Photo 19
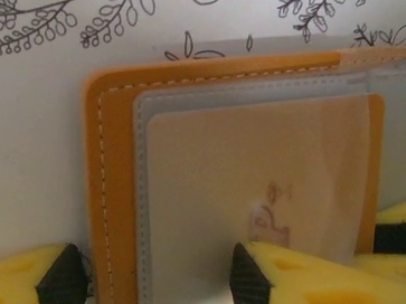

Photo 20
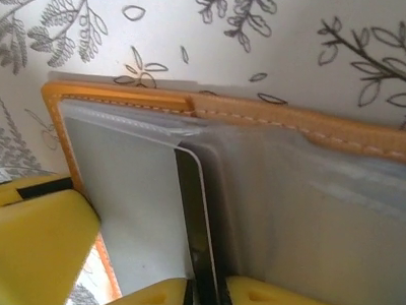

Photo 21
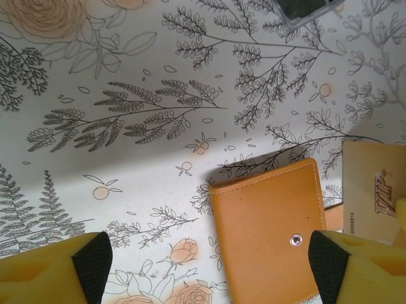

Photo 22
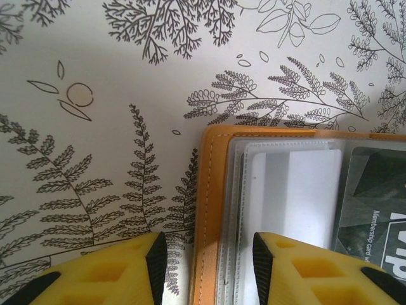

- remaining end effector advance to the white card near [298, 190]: 15 mm
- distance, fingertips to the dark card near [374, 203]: 71 mm
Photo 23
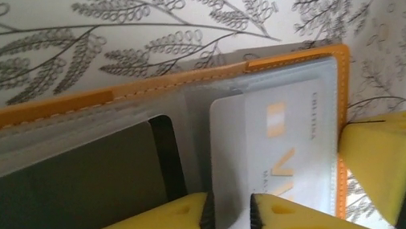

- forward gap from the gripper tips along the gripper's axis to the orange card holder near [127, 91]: 5 mm
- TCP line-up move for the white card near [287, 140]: 20 mm to the right; 9 mm up
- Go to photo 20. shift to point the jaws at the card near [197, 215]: 2 mm to the left; 21 mm up
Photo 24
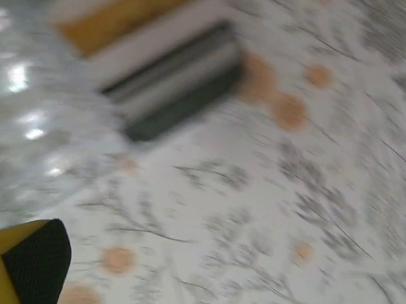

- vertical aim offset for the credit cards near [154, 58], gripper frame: 6 mm up
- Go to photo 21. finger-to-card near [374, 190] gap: 135 mm
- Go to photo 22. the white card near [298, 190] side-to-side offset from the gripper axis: 37 mm to the right
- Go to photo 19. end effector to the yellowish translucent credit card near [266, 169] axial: 11 mm
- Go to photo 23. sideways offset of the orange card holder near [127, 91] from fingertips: 28 mm to the left
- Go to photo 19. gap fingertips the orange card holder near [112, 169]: 24 mm
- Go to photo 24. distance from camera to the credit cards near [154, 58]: 205 mm
